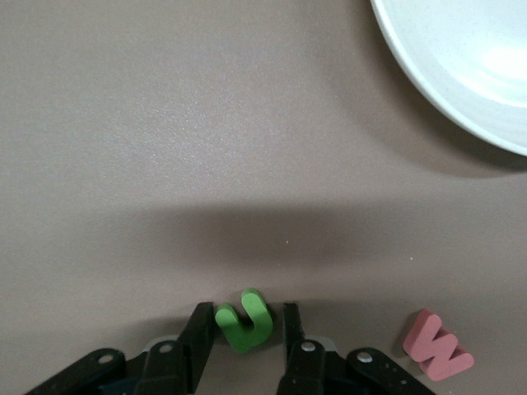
Query: Which direction along the image's vertical axis must the gripper shift to point at the cream plate at (459,48)? Reply in plain English.
Result: In the camera picture, the vertical way to aim at the cream plate at (459,48) is up.
Query: From where this photo was taken, how far away is the cream plate at (459,48) in centimeters? Reply in plain English.
Result: From the lens, the cream plate at (459,48) is about 15.2 centimetres away.
Query: So is the cream plate at (459,48) left of the fingers, or right of them? Reply in plain English.
Result: To line up with the cream plate at (459,48), the gripper must shift right.
